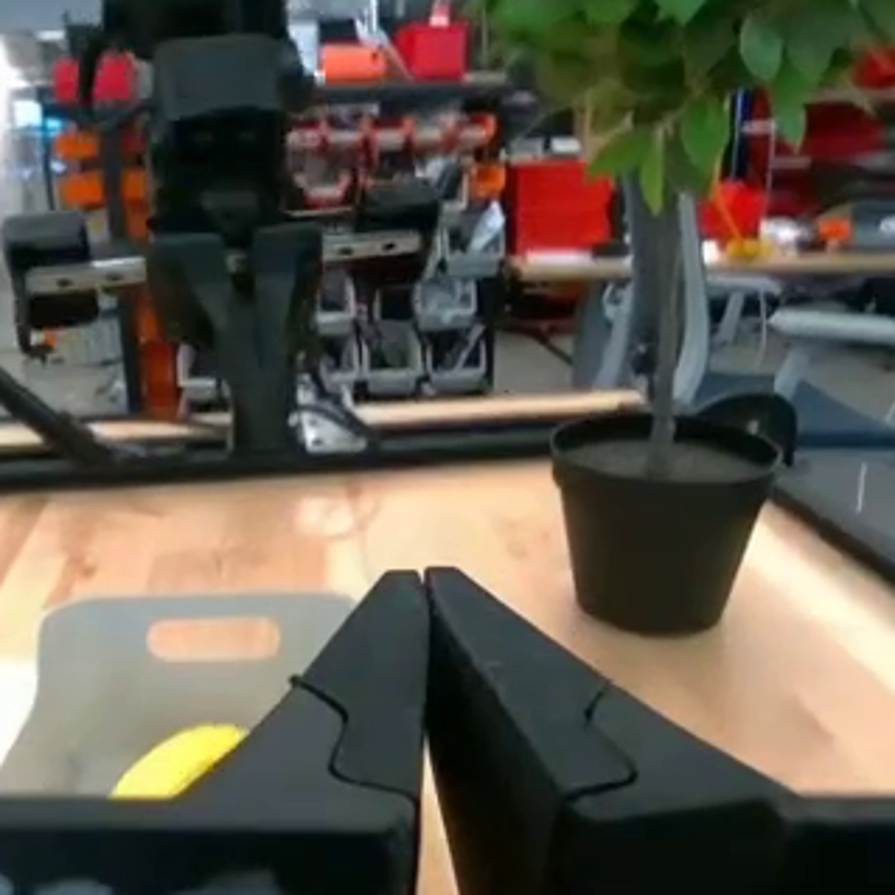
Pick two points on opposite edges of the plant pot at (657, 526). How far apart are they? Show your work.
Real span ≈ 9.5 cm
Opposite edges: (565, 523), (756, 523)
Span in the image = 756 - 565 = 191 px
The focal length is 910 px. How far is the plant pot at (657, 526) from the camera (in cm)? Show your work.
Depth = focal length × real span / span in the image = 910 × 9.5 / 191 = 45.3 cm
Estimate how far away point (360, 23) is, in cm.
268.0
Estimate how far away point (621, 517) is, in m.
0.46
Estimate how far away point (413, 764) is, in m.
0.06
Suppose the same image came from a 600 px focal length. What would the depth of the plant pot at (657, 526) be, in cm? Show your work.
Depth = focal length × real span / span in the image = 600 × 9.5 / 191 = 29.8 cm
